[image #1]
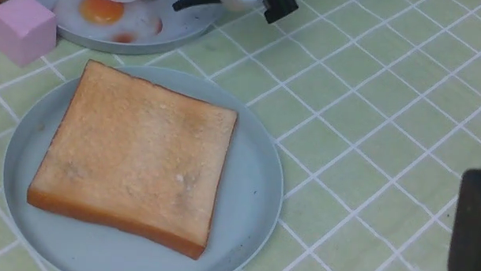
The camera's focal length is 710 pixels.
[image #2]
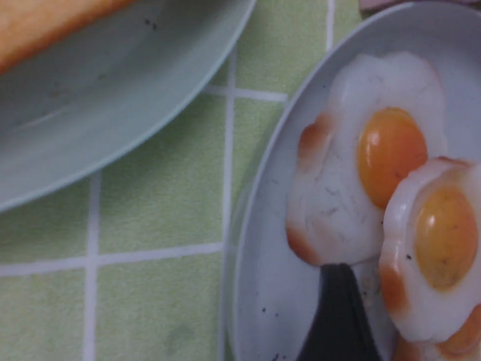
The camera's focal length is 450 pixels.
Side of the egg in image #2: right.
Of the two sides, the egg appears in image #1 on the left.
